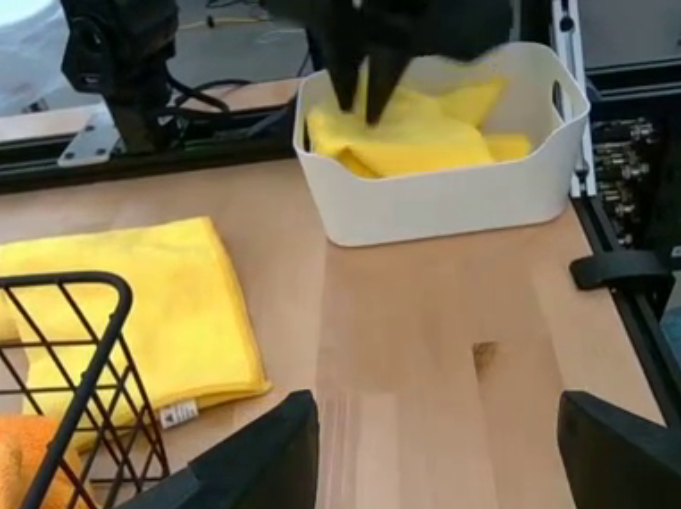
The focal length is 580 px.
Query: Work out how far the gripper fingertips are from the white bin at (x=435, y=197).
Result: 314mm away.
